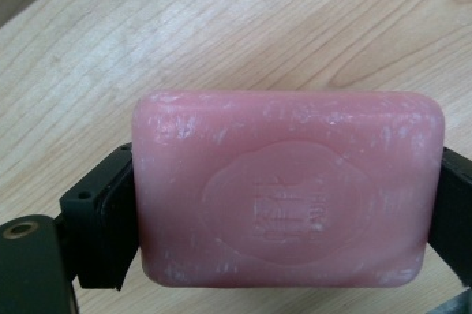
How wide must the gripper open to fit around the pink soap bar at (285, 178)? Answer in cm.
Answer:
4.7
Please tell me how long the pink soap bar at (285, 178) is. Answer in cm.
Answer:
7.0
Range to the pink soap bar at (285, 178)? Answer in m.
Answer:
0.066
